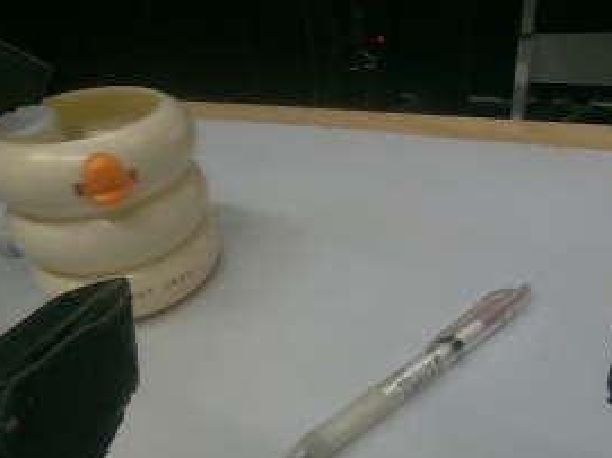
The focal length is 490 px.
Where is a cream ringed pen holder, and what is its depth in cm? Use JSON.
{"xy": [89, 168], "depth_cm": 20.8}
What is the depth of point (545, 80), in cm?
155.8
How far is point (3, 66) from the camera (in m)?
0.202
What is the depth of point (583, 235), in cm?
27.6
